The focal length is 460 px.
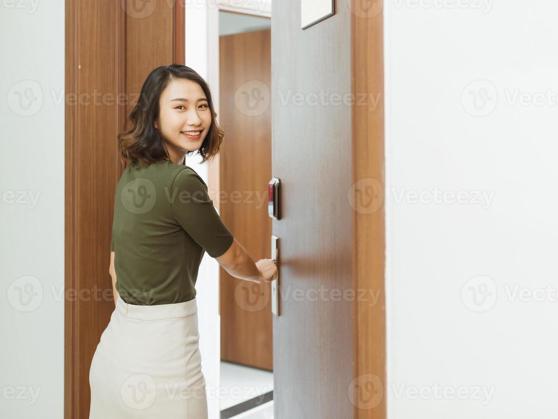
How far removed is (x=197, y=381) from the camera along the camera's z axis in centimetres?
115

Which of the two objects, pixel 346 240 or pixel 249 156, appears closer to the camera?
pixel 346 240

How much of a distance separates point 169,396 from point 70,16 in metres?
1.08

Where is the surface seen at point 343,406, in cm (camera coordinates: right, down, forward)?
(13, 39, 92)

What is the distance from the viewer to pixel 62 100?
1358 millimetres

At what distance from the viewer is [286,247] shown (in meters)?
1.33

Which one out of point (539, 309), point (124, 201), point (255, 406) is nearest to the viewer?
point (539, 309)

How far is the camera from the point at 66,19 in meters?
1.34

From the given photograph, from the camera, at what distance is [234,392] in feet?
8.72

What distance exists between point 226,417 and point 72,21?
6.22 ft

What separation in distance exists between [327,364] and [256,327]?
6.64ft

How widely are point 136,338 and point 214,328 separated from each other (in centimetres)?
97

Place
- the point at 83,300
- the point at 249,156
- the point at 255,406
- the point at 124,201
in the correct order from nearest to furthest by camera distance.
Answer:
1. the point at 124,201
2. the point at 83,300
3. the point at 255,406
4. the point at 249,156

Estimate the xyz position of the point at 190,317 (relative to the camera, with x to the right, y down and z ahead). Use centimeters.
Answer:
(-22, 27, 117)

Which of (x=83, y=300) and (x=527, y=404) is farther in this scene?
(x=83, y=300)

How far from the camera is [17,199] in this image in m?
1.46

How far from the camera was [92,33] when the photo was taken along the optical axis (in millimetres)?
1350

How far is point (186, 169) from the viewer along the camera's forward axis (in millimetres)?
1122

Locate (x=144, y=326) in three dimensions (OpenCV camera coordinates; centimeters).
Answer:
(-32, 28, 112)

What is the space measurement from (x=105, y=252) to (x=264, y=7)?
156 centimetres

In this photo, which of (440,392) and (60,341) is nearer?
(440,392)

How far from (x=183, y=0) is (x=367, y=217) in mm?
1029

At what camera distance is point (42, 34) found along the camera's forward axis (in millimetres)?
1396
